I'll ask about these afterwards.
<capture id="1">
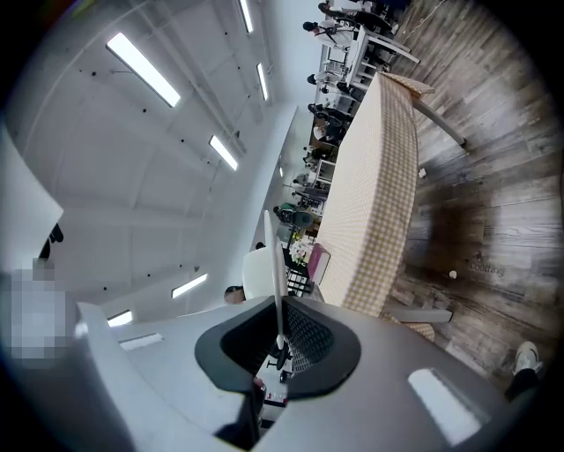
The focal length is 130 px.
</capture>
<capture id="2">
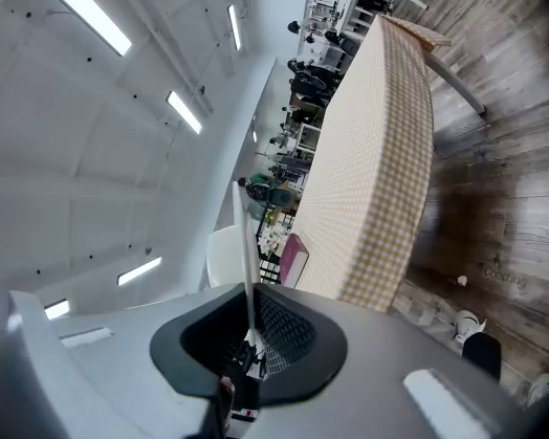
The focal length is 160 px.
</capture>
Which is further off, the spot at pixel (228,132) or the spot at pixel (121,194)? The spot at pixel (228,132).
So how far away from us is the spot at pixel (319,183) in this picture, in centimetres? 79 centimeters.
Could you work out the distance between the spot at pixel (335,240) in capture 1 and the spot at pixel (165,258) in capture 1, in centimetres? 359 centimeters.
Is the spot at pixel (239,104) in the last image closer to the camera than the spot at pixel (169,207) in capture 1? No.
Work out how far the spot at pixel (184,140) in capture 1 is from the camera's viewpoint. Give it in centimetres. 205 centimeters.
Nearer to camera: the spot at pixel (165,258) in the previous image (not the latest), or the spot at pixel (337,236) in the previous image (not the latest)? The spot at pixel (337,236) in the previous image (not the latest).
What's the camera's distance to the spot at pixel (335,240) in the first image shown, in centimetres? 63 centimeters.
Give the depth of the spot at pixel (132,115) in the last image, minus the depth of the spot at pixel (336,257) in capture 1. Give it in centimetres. 106 centimeters.
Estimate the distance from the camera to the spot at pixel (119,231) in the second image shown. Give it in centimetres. 224 centimeters.
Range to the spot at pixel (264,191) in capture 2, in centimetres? 239 centimeters.
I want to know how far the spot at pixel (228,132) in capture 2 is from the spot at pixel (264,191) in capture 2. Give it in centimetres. 248 centimeters.
